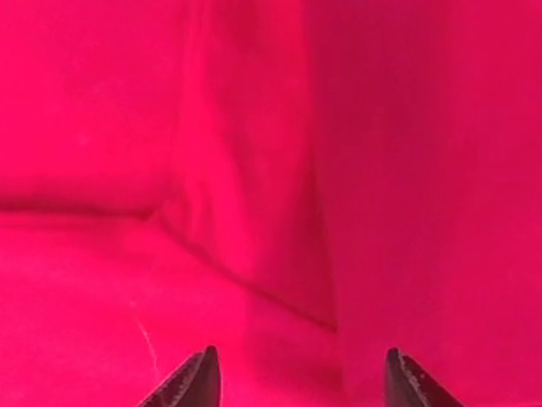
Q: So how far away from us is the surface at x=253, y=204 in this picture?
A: Close to 16.9 centimetres.
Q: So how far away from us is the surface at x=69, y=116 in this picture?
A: Close to 17.1 centimetres.
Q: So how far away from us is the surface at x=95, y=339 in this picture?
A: Close to 18.2 centimetres.
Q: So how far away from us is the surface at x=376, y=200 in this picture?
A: Close to 16.6 centimetres.
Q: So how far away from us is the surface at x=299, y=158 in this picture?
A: Close to 16.7 centimetres.
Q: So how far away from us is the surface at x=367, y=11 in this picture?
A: Close to 15.7 centimetres.
